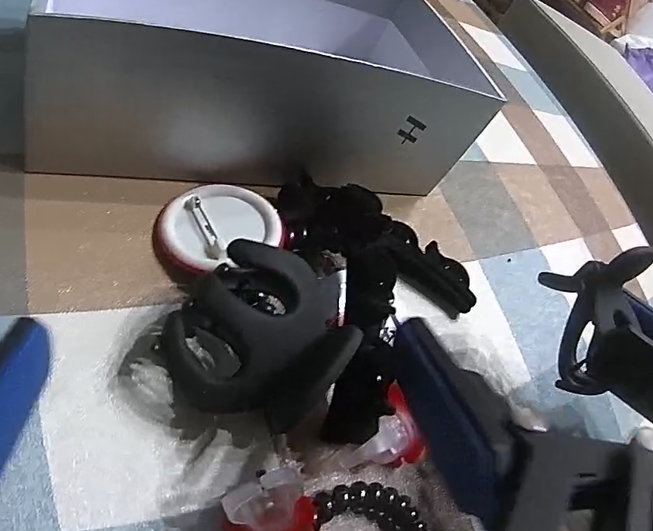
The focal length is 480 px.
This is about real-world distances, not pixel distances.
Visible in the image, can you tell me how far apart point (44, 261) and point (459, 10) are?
484mm

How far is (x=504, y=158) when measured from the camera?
297 millimetres

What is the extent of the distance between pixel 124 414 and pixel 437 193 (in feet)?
0.59

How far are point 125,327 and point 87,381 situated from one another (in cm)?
2.1

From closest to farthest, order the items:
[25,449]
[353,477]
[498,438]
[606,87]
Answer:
[498,438], [25,449], [353,477], [606,87]

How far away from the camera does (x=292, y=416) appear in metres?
0.11

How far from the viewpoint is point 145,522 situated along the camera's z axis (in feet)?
0.35

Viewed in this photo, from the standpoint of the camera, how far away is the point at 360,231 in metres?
0.17

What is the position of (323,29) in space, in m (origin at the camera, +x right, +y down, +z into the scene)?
(0.003, -0.125, 0.233)

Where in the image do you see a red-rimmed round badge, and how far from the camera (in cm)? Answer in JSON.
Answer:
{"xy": [216, 231], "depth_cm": 15.2}

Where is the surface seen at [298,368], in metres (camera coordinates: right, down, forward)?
(-0.006, 0.025, 0.113)

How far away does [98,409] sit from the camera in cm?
11.4

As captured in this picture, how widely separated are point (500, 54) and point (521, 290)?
0.999 feet

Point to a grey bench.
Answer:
(630,135)

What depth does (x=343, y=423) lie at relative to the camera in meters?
0.13

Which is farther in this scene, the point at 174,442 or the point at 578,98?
the point at 578,98

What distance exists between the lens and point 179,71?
12.3 cm

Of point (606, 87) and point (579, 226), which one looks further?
point (606, 87)

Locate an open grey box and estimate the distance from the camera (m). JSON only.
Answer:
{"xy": [251, 88], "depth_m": 0.138}

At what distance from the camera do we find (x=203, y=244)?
5.89 inches
